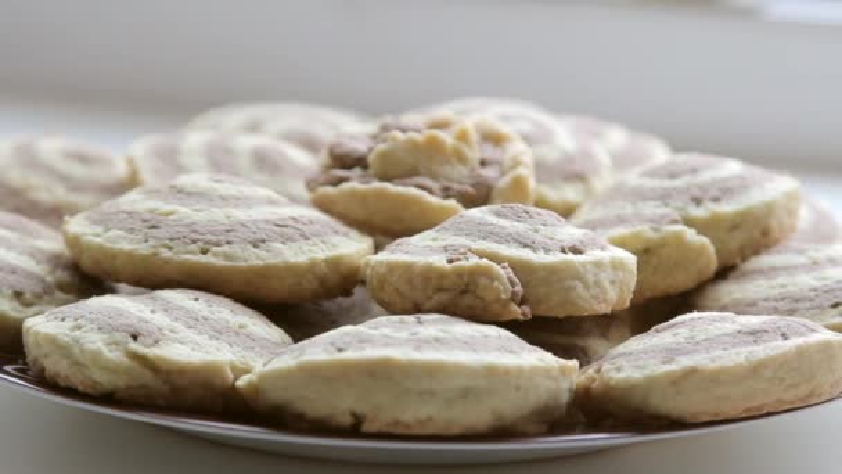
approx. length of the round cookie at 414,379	63 mm
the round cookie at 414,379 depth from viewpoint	335 mm
